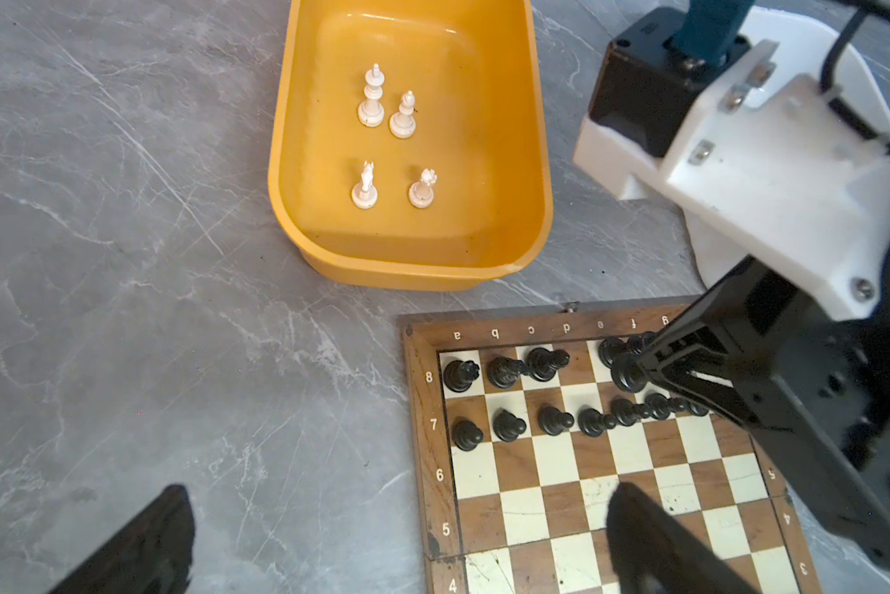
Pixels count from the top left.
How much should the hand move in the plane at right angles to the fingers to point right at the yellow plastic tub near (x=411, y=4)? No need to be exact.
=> Right 1 cm, up 11 cm
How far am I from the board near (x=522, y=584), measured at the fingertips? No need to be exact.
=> About 19 cm
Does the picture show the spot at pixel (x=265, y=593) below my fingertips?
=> Yes
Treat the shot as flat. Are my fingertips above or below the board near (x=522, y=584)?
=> Above
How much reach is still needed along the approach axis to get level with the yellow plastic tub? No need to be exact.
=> About 34 cm
